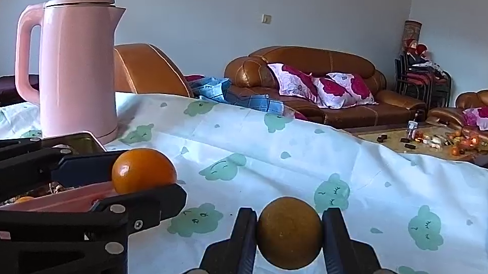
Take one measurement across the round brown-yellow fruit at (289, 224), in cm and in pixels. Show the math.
Actual size ≈ 2.8 cm
Endpoints: (289, 196), (289, 269)
Size in the image = 269 - 196 = 73 px
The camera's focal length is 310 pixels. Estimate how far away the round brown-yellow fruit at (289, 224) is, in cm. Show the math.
Depth = focal length · actual size / size in the image = 310 · 2.8 / 73 = 11.9 cm
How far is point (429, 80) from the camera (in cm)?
360.3
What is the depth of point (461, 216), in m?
0.320
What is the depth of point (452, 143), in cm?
181.5
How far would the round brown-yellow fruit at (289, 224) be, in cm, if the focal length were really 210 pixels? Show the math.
Depth = focal length · actual size / size in the image = 210 · 2.8 / 73 = 8.1 cm
